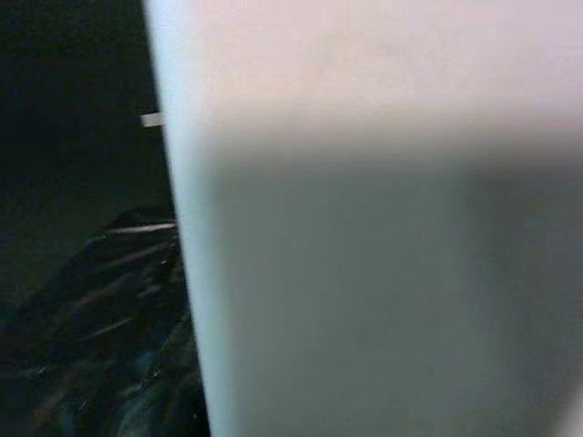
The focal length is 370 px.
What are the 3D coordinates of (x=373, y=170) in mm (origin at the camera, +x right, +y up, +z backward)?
(13, 8, -61)

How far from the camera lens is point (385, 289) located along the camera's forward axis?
68 millimetres

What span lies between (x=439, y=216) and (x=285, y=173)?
29mm

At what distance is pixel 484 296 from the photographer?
6.8cm

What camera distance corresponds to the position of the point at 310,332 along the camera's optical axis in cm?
7.2

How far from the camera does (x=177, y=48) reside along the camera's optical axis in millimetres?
54

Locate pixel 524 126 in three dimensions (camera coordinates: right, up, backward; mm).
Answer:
(44, 18, -71)

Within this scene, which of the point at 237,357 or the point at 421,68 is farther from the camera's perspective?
the point at 237,357

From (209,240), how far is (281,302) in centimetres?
1.8

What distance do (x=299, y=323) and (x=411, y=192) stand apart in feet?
0.106

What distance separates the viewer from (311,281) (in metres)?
0.068

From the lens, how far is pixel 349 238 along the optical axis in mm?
67

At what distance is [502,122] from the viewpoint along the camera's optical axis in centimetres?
6.1

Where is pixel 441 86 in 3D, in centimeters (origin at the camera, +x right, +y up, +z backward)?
(2.2, 1.9, -5.5)

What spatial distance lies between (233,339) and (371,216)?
37 millimetres

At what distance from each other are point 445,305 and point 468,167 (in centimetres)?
2.6

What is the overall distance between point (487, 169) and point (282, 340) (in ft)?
0.161

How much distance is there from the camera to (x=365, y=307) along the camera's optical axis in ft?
0.227

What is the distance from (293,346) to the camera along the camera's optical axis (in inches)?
2.88
